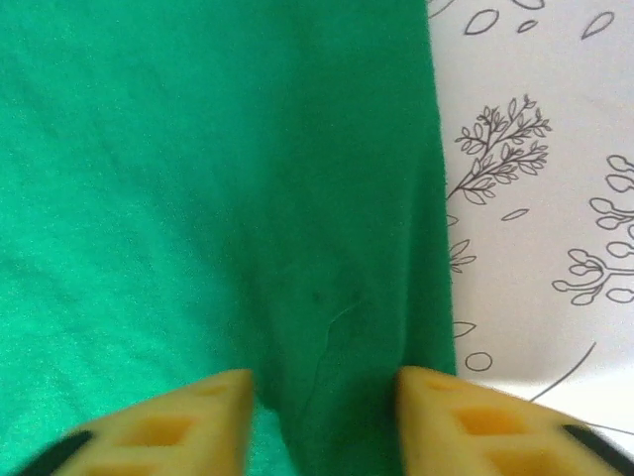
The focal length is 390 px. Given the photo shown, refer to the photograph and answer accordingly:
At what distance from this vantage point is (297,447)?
0.325 feet

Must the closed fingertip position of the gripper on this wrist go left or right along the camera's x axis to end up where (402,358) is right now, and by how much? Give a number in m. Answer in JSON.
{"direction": "right", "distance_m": 0.018}

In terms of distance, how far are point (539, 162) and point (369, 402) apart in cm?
6.7

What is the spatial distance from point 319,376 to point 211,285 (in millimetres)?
35

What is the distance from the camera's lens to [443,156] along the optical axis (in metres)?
0.08

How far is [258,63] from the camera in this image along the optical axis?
0.268 feet

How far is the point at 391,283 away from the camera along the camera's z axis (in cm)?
8.8

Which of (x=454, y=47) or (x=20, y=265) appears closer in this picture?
(x=454, y=47)

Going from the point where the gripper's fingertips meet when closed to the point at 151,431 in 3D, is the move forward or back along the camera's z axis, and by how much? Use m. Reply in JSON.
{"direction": "back", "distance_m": 0.023}

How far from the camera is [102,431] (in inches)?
2.53

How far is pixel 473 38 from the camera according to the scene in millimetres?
77

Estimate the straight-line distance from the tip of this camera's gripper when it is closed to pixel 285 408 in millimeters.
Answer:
14

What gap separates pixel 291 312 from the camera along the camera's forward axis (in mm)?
92

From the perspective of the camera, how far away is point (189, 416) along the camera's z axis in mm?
70

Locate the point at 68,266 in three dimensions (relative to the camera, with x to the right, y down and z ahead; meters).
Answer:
(-0.066, 0.007, 0.101)

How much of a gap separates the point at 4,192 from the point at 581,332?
146 mm

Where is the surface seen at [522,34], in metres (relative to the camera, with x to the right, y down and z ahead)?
(0.040, -0.040, 0.075)

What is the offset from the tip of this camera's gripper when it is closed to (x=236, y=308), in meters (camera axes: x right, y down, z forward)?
(-0.022, -0.018, 0.003)

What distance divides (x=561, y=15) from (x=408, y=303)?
2.58 inches

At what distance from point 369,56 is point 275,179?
0.03 m

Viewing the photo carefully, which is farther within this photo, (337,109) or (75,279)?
(75,279)

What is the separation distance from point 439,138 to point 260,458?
3.79 inches

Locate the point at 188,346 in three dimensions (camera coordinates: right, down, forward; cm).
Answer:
(-3.5, 2.9, 10.2)

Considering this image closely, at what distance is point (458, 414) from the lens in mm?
70

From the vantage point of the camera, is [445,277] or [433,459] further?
[445,277]
